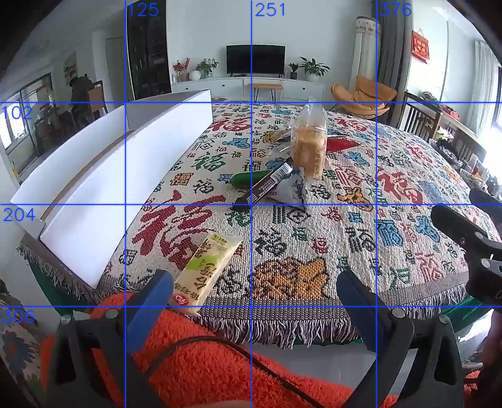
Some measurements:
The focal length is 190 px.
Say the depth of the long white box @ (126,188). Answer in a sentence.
The image puts the long white box @ (126,188) at a depth of 8.4 inches.
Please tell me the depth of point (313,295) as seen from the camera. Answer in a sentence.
In this image, the depth of point (313,295) is roughly 6.8 inches.
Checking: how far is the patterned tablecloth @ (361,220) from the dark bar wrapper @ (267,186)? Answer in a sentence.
A string stretched from the patterned tablecloth @ (361,220) to the dark bar wrapper @ (267,186) would measure 5.6 inches.
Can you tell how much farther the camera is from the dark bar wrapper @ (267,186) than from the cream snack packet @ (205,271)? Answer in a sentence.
Compared with the cream snack packet @ (205,271), the dark bar wrapper @ (267,186) is farther from the lens by 2.8 inches.
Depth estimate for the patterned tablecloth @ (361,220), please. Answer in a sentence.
The patterned tablecloth @ (361,220) appears at a camera distance of 9.6 inches.
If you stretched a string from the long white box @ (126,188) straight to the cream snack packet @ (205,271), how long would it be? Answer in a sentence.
The 3D distance between the long white box @ (126,188) and the cream snack packet @ (205,271) comes to 6.2 inches.
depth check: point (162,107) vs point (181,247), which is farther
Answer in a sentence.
Of the two, point (162,107) and point (181,247), the farther is point (162,107).
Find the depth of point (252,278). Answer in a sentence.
Along the camera's viewing axis, point (252,278) is 7.4 inches out.
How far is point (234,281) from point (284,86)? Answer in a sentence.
The estimated distance from point (284,86) to point (234,281) is 115.7 inches.
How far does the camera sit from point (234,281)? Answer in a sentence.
Seen from the camera, point (234,281) lies at a depth of 7.3 inches.
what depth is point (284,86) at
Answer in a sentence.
The range from the camera to point (284,86) is 92.1 inches.
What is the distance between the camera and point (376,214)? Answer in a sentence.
The range from the camera to point (376,214) is 9.9 inches.
